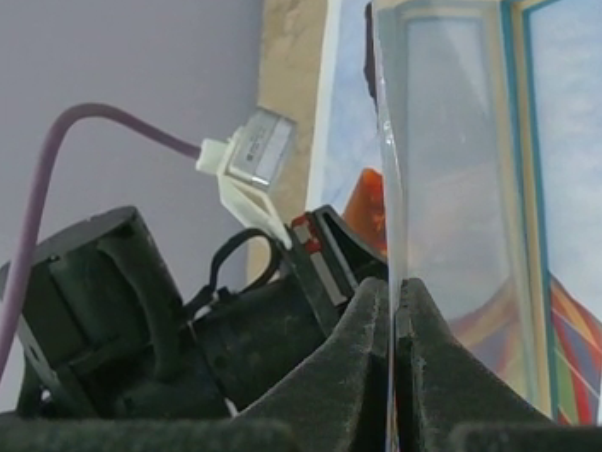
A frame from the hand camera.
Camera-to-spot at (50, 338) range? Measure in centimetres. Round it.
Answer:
34cm
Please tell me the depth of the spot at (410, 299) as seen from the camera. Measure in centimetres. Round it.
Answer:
13cm
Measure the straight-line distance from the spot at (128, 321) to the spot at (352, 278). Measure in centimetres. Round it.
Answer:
11cm
